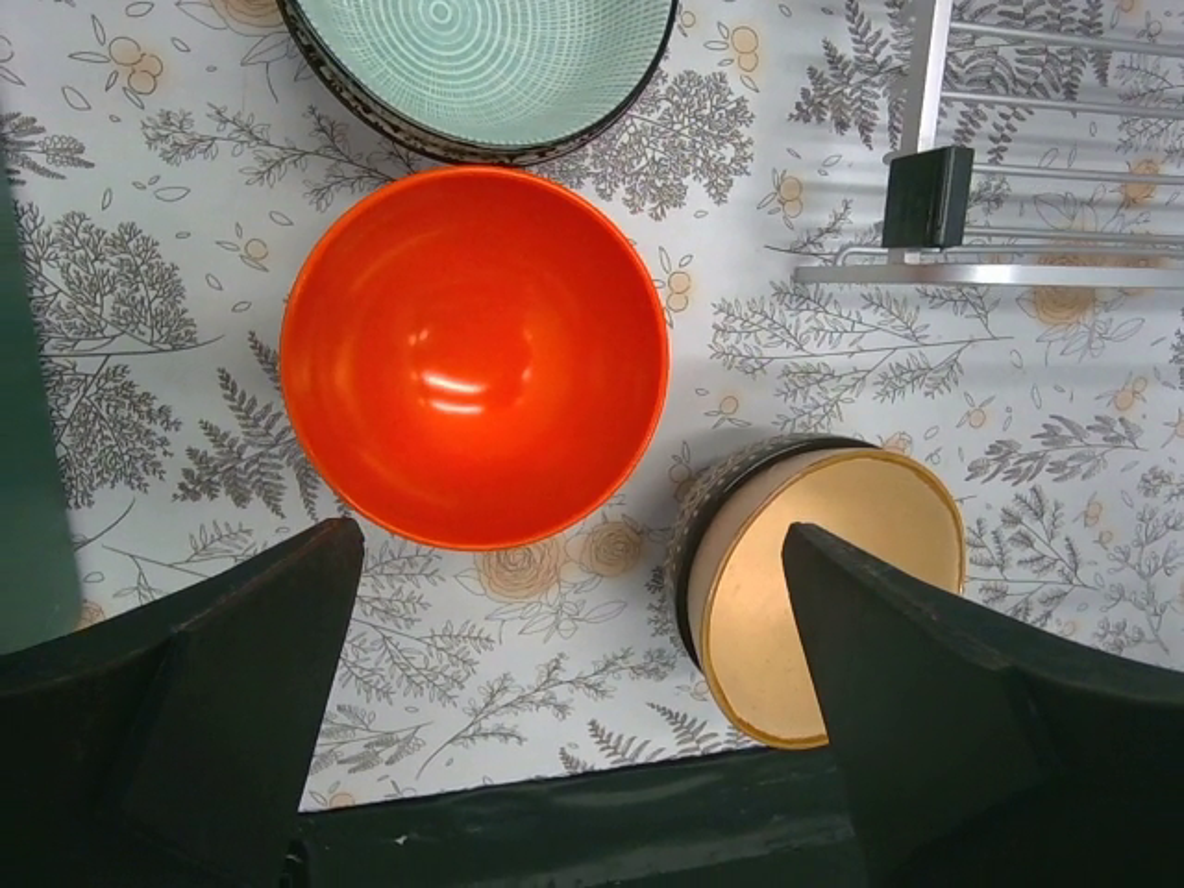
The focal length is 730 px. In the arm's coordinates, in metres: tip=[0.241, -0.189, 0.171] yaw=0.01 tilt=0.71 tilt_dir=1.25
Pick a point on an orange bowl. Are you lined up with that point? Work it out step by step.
Orange bowl: pixel (474, 352)
Going straight down, the gripper lands at: (495, 443)
Gap right in the picture ≈ -0.005 m
Gap up in the picture ≈ 0.030 m
Picture right, in the arm's axes = (cos(yaw), sin(yaw)) = (cos(0.01), sin(0.01)) = (1.000, 0.010)
Picture up, in the arm's axes = (-sin(yaw), cos(yaw)) = (-0.010, 1.000)
Move = gap right × picture right + gap up × picture up = -0.005 × (1.000, 0.010) + 0.030 × (-0.010, 1.000) = (-0.005, 0.030) m
Target = tip + move = (0.241, -0.189) + (-0.005, 0.030) = (0.236, -0.159) m
Length of the move = √((-0.005)² + 0.030²) = 0.030 m
Lined up (within 0.02 m)? 0.030 ≥ 0.02, so no
